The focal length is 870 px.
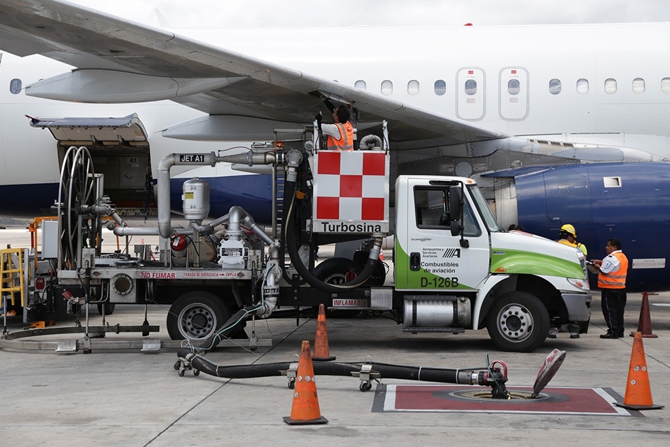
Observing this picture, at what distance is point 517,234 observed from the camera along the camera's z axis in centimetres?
1130

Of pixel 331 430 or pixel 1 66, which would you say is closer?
pixel 331 430

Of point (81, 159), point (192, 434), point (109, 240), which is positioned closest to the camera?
point (192, 434)

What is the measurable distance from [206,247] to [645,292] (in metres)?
6.46

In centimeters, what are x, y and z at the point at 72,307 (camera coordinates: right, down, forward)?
(-341, 109, 1129)

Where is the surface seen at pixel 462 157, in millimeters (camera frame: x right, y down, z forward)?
(2159, -1120, 14726)

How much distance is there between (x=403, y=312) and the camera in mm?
10891

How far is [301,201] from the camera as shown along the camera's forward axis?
1138cm

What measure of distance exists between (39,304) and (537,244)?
7.36 meters

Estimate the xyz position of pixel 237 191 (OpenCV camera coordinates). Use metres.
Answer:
(-1.78, -0.59, 15.89)

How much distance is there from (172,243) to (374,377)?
4.40 m

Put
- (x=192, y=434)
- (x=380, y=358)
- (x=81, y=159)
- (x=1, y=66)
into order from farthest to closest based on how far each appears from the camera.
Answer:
(x=1, y=66)
(x=81, y=159)
(x=380, y=358)
(x=192, y=434)

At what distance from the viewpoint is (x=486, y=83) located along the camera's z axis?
15104mm

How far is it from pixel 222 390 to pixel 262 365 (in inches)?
17.9

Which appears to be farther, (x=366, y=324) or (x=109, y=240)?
(x=109, y=240)

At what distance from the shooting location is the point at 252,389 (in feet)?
28.0

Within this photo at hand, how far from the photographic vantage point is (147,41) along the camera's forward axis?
1010cm

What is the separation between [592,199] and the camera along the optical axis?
12.8 metres

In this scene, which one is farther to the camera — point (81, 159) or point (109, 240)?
point (109, 240)

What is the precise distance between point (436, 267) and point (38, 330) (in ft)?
18.5

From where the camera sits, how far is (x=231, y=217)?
465 inches

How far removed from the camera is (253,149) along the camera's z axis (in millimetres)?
11915

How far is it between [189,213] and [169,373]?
3149 millimetres
